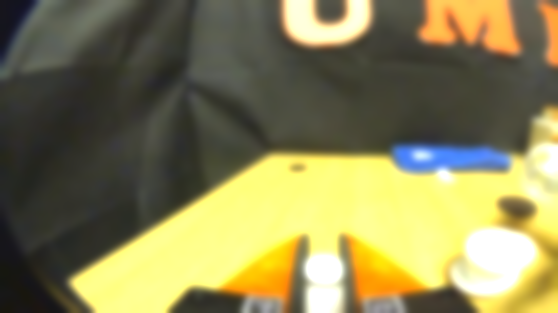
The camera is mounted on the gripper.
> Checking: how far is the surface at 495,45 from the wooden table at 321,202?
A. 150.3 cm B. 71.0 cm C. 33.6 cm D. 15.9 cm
B
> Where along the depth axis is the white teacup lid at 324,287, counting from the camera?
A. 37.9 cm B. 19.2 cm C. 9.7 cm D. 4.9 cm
C
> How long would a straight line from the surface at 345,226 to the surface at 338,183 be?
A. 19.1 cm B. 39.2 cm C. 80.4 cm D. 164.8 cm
A
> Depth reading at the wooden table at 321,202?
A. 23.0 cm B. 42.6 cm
B
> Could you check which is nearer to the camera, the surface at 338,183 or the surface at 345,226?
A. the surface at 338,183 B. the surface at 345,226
B
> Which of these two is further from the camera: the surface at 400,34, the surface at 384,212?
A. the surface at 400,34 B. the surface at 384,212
A
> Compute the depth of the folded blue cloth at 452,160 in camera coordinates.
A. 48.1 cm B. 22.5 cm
A
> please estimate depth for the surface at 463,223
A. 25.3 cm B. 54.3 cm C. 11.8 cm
A
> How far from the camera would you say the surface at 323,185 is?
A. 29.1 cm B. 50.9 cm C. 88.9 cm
B
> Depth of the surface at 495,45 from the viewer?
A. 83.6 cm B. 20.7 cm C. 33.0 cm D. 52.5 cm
C
